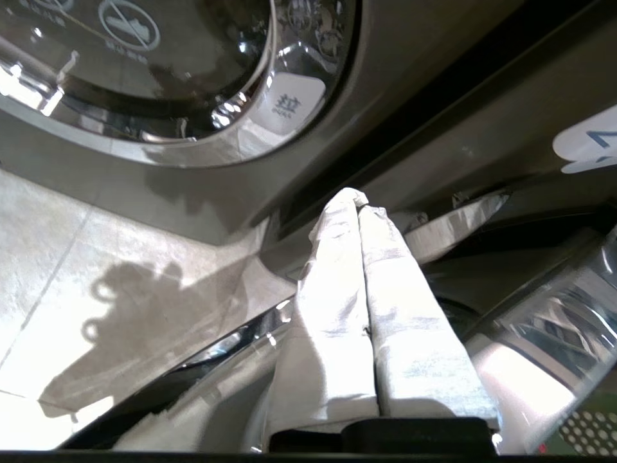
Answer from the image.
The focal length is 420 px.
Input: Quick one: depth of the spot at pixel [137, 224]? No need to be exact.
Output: 93 cm
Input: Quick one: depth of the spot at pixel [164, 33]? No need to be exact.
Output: 40 cm
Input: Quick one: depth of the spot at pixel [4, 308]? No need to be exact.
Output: 79 cm
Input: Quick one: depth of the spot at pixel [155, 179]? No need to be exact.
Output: 70 cm
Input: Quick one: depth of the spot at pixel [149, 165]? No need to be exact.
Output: 64 cm
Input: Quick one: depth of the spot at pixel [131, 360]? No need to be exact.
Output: 85 cm
